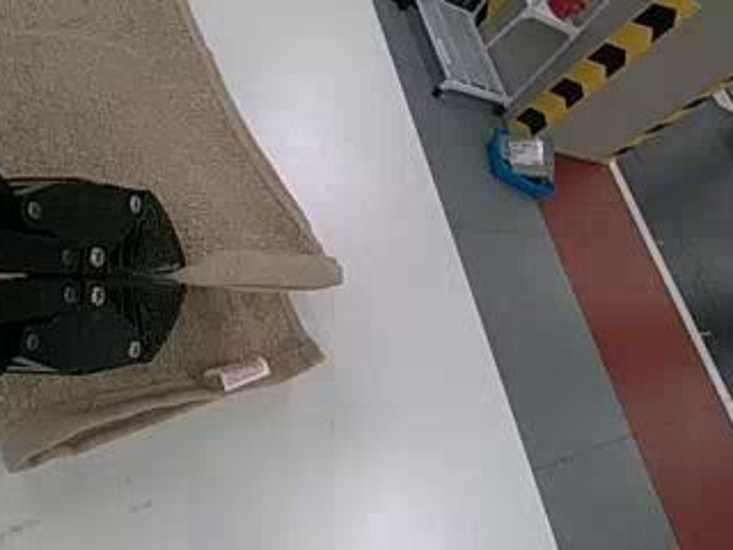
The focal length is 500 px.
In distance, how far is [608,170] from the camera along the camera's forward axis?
109.80 inches

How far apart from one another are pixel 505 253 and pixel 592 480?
0.827 meters

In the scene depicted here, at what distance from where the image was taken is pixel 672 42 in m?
1.944

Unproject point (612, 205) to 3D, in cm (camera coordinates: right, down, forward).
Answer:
(127.9, -36.4, 261.5)

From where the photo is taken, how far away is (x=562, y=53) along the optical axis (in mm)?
2093

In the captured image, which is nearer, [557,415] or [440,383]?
[440,383]

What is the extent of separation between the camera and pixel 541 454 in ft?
5.112

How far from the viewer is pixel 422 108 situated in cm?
201.5

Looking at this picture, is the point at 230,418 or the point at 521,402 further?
the point at 521,402

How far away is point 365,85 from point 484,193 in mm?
1616

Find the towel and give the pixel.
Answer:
(237,147)

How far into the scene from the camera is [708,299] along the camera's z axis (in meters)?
2.774

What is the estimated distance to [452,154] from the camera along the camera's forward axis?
1994mm

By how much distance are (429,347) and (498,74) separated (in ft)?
7.507

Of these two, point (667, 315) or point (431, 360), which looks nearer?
point (431, 360)

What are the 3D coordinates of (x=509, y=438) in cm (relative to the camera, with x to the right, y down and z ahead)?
(10.7, 12.3, 37.6)

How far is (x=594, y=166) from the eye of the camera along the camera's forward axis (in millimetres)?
2706

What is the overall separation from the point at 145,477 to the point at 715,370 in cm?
287.3
